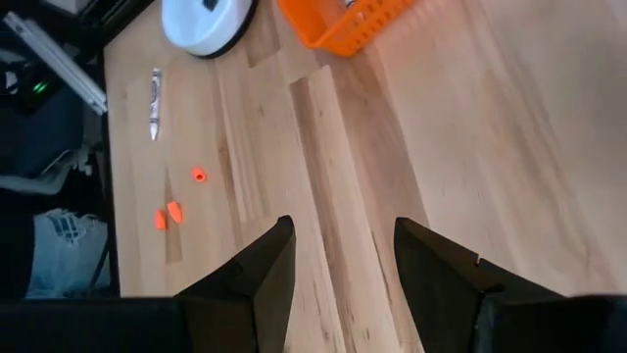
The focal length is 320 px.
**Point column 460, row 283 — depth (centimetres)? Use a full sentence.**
The estimated depth of point column 460, row 283 from the camera is 7 centimetres.

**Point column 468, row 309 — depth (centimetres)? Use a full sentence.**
The estimated depth of point column 468, row 309 from the camera is 6 centimetres.

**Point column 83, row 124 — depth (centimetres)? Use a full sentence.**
The estimated depth of point column 83, row 124 from the camera is 134 centimetres.

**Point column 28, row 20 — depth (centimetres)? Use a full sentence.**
The estimated depth of point column 28, row 20 from the camera is 42 centimetres.

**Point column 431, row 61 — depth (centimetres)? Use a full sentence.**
The estimated depth of point column 431, row 61 from the camera is 23 centimetres.

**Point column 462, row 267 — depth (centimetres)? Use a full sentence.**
The estimated depth of point column 462, row 267 from the camera is 7 centimetres.

